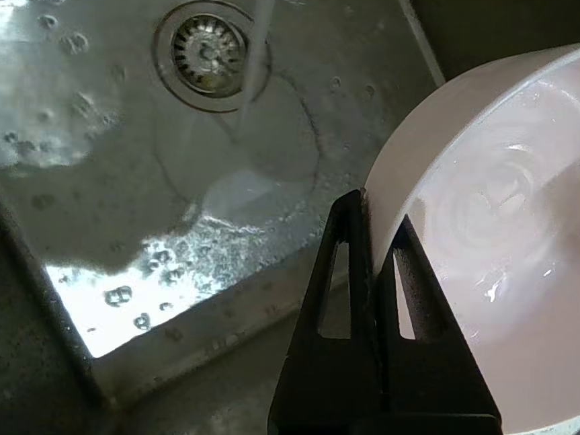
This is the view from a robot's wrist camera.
What's the depth to point (134, 65)? (Unit: cm) Number only. -> 44.6
What's the range from the camera to point (144, 84)? (Unit: cm) Number only. -> 44.8
What's the z-distance of the drain seen at (208, 46) from the camera? (Unit: cm) Number only. -> 46.6
